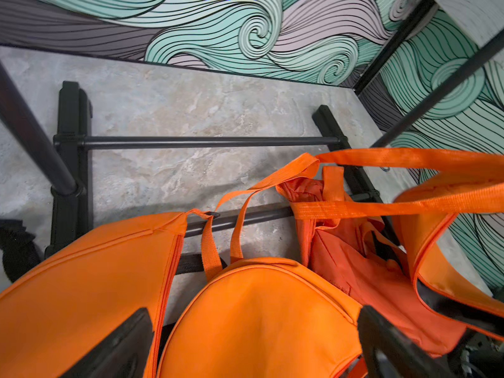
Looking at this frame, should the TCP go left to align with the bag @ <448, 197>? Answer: no
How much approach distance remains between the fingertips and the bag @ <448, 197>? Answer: Estimated 127 mm.
